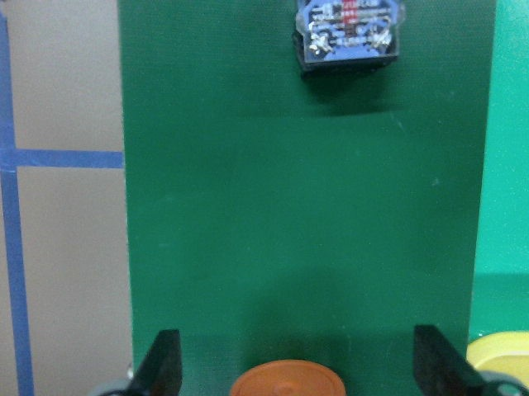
[request] For this frame, decide whether the end effector is aligned with the orange cylinder to within 4.2 cm. Write 1 for yes and 0 for no.
[reply] 1
